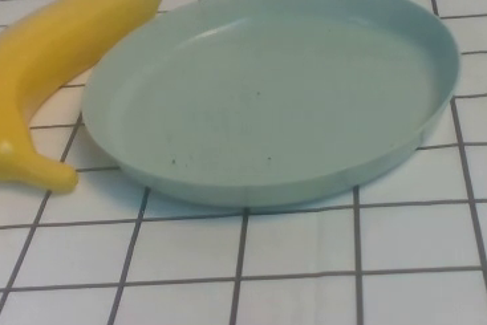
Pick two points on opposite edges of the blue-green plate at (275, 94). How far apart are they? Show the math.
Real size ≈ 18.0 cm
Edge pixels: (86, 119), (458, 72)
Apparent size = √((458 - 86)² + (119 - 72)²) = 375 px
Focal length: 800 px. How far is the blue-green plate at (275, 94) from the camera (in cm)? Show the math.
Depth = focal length · real size / apparent size = 800 · 18.0 / 375 = 38.4 cm
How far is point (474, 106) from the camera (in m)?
0.386
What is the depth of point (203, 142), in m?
0.387
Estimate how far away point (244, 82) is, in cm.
42.1
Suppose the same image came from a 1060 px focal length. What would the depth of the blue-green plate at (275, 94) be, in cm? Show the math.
Depth = focal length · real size / apparent size = 1060 · 18.0 / 375 = 50.9 cm
